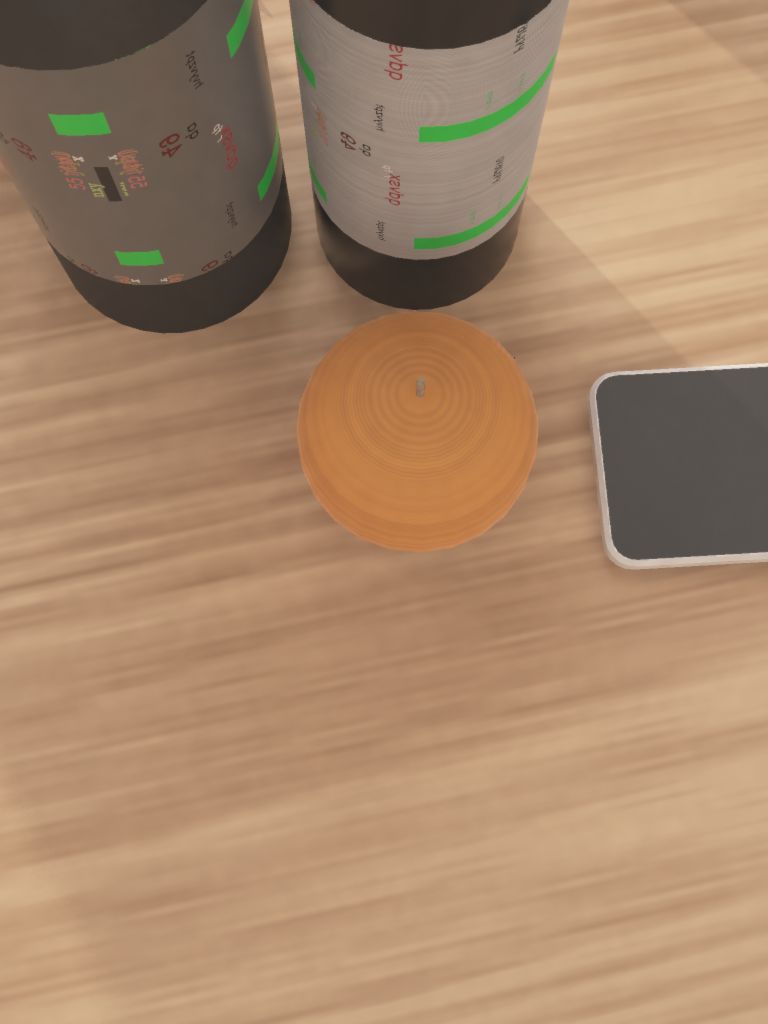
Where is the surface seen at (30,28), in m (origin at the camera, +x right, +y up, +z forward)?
(-0.079, 0.109, 0.261)

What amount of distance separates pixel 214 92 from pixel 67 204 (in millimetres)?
60

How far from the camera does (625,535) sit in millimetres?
398

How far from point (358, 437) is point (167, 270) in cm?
9.1

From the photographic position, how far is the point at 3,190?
441mm

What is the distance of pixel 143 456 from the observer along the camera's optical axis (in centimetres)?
41.4

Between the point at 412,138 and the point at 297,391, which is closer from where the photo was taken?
the point at 412,138

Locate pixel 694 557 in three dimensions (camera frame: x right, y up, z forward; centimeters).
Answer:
(10.6, -1.5, 39.6)

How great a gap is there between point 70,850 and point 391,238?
8.86 inches

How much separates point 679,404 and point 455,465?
10.9 centimetres

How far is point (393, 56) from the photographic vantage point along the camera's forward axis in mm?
287

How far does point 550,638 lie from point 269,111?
0.194 metres

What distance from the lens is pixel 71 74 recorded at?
10.93 inches

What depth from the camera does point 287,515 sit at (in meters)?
0.408

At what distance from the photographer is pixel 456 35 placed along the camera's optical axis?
27.8cm

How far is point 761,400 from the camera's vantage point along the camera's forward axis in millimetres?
410

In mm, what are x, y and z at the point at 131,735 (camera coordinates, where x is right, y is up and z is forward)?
(-84, -75, 389)

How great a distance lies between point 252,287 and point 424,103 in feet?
0.430

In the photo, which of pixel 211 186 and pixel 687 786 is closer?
pixel 211 186

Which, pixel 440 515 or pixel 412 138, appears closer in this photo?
pixel 412 138

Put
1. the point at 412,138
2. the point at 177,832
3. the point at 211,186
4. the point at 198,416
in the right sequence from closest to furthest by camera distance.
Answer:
1. the point at 412,138
2. the point at 211,186
3. the point at 177,832
4. the point at 198,416

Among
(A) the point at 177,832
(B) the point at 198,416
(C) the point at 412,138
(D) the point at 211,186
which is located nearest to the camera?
(C) the point at 412,138

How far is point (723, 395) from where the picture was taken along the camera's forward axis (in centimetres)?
41.0
